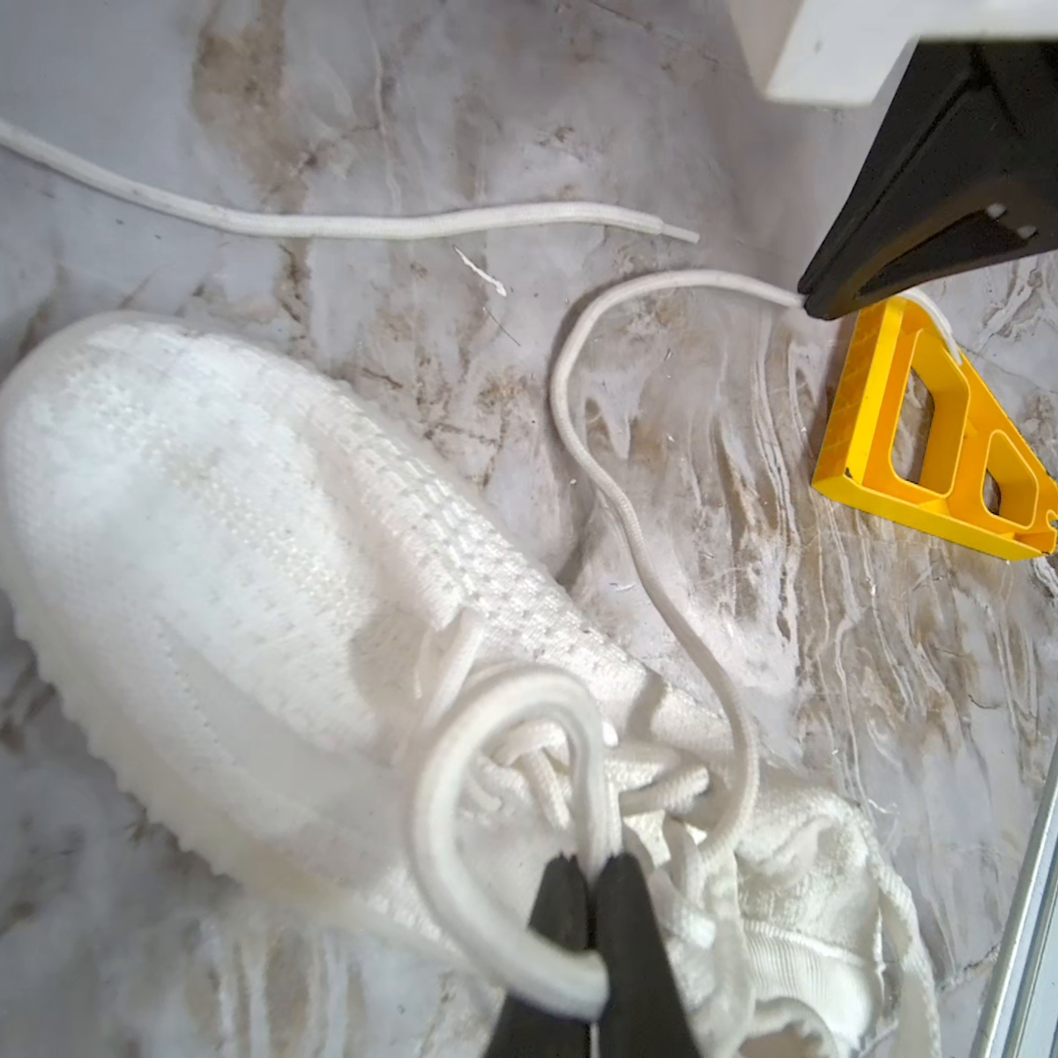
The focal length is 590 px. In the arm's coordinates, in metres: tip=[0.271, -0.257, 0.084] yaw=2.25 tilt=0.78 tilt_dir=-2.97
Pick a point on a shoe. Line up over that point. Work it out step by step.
Shoe: pixel (277, 597)
Spot straight below the gripper: (553, 859)
Error right in the picture ~ -0.050 m
Error up in the picture ~ 0.045 m
Picture right, in the arm's axes = (cos(yaw), sin(yaw)) = (cos(2.25), sin(2.25)) = (-0.628, 0.778)
Picture up, in the arm's axes = (-sin(yaw), cos(yaw)) = (-0.778, -0.628)
Move = error right * picture right + error up * picture up = -0.050 * (-0.628, 0.778) + 0.045 * (-0.778, -0.628) = (-0.004, -0.067) m
New position = tip + move = (0.271, -0.257) + (-0.004, -0.067) = (0.267, -0.324) m
Distance to move = sqrt((-0.004)**2 + (-0.067)**2) = 0.067 m
Already lined up (within 0.02 m)? 0.067 >= 0.02, so no
